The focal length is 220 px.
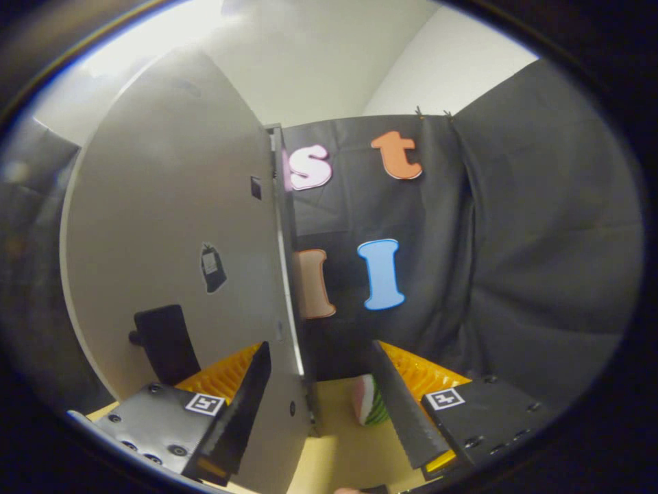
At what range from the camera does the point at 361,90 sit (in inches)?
69.87

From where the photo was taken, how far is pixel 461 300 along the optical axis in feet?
2.534

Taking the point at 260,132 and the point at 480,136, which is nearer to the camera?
the point at 260,132

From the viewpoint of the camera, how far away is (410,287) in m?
0.817

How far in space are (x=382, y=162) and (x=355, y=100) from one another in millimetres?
1872

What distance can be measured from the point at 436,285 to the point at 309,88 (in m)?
2.285

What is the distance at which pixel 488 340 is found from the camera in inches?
24.68

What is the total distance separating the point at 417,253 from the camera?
818 mm

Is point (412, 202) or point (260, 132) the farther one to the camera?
point (412, 202)

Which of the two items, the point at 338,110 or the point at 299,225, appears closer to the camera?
the point at 299,225

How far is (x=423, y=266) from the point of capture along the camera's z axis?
0.806m

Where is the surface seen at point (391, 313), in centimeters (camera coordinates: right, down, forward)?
(24.9, 30.0, 82.6)

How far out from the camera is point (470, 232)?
2.507 feet

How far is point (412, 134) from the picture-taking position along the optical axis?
838mm

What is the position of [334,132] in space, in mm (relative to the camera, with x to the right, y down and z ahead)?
(30, -599, 898)

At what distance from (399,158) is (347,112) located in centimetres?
200.9

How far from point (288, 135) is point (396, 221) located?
2.209ft

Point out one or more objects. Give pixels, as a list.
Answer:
- counter (344, 453)
- cabinet door (173, 226)
- ball (373, 401)
- black handle (166, 343)
